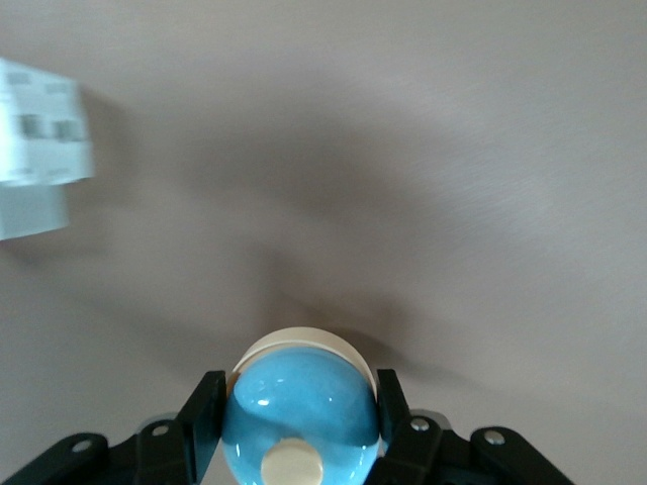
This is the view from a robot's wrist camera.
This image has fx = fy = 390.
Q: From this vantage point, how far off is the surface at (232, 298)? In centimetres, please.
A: 18 cm.
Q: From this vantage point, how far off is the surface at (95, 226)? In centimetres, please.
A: 18 cm.
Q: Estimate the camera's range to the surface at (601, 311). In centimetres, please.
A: 16 cm.
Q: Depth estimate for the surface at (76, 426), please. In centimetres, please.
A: 20 cm.
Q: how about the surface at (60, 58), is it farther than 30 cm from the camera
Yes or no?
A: No.
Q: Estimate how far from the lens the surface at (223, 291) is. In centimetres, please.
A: 18 cm.
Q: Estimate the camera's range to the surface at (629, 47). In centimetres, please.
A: 14 cm.
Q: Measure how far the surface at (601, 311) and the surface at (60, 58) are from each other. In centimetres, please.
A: 25 cm.
